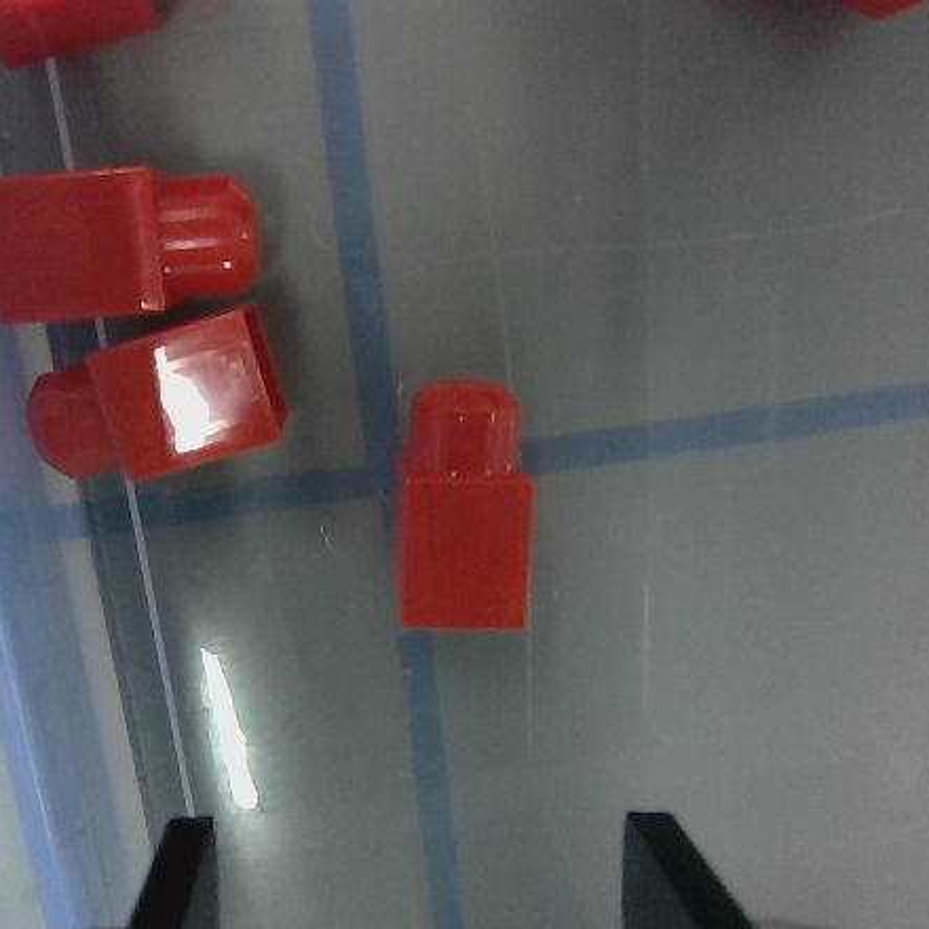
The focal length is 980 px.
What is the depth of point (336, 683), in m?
0.28
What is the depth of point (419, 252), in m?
0.25
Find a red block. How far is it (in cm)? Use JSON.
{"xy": [465, 526], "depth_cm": 22.8}
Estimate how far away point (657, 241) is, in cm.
25.1
